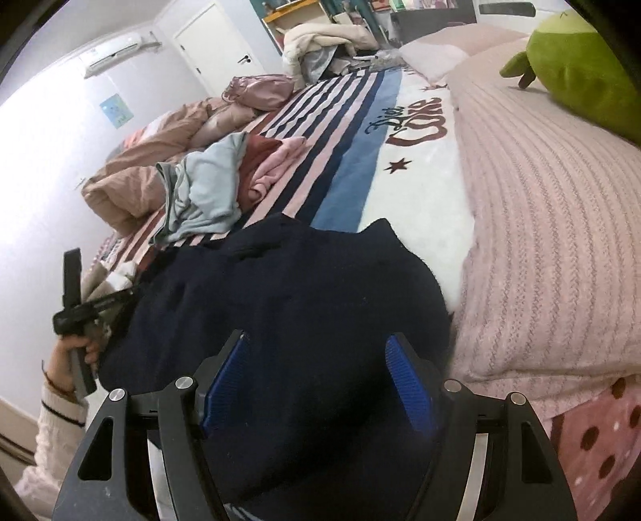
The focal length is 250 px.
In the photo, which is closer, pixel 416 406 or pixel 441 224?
pixel 416 406

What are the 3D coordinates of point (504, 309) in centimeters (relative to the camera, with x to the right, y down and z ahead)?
(10.9, 2.2, 11.1)

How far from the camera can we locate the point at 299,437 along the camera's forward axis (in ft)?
0.42

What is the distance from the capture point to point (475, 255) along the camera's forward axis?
15.7cm

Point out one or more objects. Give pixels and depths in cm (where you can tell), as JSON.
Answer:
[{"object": "pink pillow", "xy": [553, 224]}, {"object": "striped bed cover", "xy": [352, 107], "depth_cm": 54.0}, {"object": "dark navy garment", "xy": [288, 305], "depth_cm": 19.9}]

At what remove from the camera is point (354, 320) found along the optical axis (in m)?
0.17

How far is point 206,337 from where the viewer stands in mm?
212

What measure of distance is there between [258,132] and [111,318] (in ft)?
2.39

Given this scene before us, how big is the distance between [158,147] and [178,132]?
0.11 m

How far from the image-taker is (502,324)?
0.358 feet

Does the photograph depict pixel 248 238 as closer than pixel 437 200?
No

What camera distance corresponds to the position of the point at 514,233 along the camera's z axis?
0.391 feet

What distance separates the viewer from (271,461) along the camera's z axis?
0.404 feet

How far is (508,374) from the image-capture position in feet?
0.34

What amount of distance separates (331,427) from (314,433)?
1.2cm

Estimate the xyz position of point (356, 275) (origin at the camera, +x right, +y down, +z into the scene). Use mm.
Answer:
(32, 3, 192)

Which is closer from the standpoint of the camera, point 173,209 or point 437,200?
point 437,200

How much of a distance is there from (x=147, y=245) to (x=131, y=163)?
382 mm
